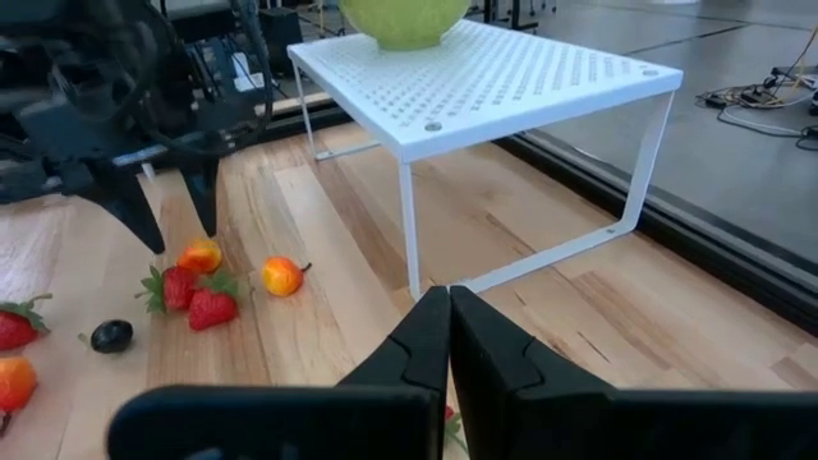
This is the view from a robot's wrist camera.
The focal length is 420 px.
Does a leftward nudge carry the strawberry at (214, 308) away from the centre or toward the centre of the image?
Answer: away from the centre
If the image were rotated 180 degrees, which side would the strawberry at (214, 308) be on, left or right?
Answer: right
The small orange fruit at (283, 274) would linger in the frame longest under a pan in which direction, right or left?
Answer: left
